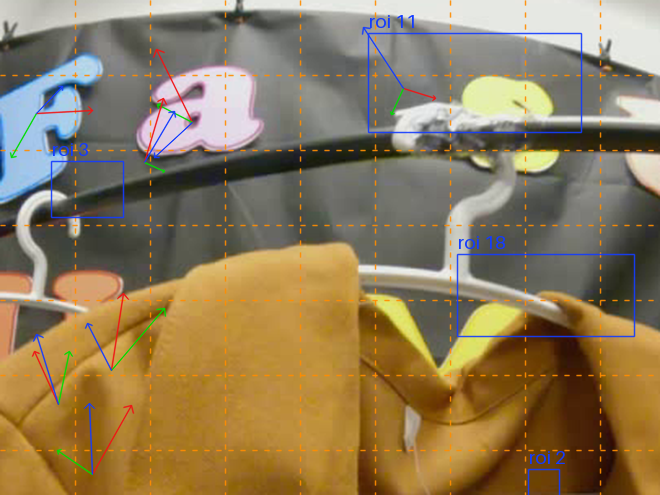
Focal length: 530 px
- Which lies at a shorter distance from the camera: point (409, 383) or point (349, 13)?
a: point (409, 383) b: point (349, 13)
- a
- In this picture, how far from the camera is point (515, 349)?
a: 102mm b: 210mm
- b
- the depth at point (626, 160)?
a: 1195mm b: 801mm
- b
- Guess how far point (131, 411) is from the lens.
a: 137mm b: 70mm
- a
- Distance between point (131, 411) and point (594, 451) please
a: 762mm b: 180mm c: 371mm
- b
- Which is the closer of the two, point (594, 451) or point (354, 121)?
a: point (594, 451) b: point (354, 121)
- a
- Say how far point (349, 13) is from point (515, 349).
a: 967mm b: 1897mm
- a
